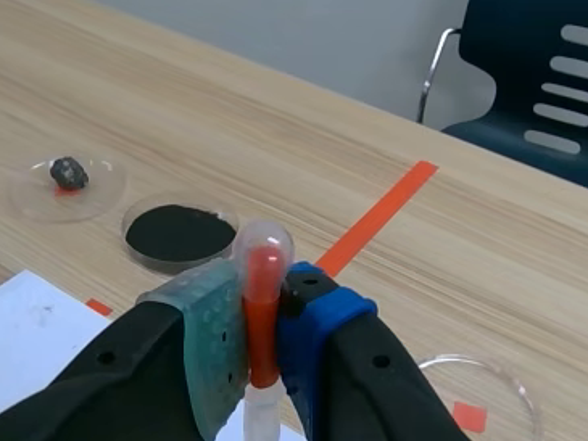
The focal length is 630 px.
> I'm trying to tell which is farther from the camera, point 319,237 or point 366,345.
point 319,237
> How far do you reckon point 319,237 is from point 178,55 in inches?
13.7
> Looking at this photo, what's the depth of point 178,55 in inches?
29.3
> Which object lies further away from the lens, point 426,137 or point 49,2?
point 49,2
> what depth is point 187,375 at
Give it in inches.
3.8
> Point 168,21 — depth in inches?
48.6
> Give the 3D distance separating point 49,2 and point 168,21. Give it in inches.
16.5
